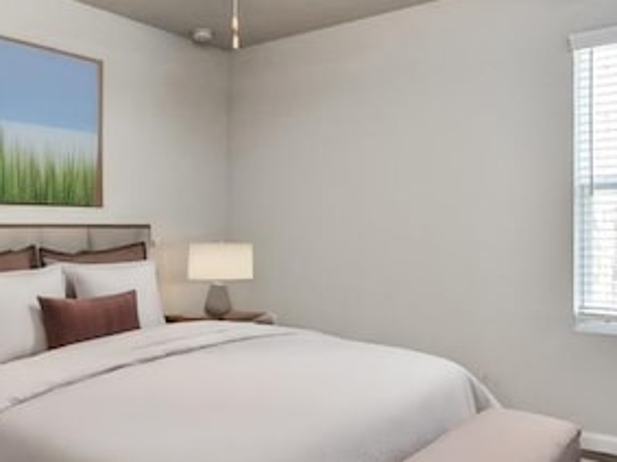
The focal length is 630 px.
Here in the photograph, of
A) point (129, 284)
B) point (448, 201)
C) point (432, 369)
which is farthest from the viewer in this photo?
point (448, 201)

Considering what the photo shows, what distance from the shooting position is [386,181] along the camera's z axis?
171 inches

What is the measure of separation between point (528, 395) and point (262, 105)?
275 centimetres

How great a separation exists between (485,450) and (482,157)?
87.7 inches

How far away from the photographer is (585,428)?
147 inches

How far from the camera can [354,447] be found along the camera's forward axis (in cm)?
201

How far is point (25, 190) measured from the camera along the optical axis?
3612 millimetres

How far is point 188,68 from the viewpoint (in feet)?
15.6

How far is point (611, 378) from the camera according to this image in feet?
12.0

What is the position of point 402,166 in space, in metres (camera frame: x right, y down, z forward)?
(0.60, -0.43, 4.29)

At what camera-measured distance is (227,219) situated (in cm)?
513

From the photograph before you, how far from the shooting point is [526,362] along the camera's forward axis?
389 cm

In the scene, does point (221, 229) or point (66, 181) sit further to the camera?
point (221, 229)

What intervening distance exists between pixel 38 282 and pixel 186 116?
2.14m

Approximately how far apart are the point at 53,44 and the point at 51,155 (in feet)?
2.26

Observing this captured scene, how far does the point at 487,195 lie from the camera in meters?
4.00

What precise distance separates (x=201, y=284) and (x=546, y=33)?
285 cm

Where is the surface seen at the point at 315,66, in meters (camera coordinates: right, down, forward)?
(0.03, -1.20, 4.65)

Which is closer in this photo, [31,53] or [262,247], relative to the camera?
[31,53]

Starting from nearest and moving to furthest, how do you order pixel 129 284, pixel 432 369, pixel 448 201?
pixel 432 369
pixel 129 284
pixel 448 201

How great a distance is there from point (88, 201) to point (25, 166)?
0.50 m

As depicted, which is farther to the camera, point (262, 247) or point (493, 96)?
point (262, 247)

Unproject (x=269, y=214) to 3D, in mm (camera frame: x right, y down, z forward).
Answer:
(-325, -127, 4907)
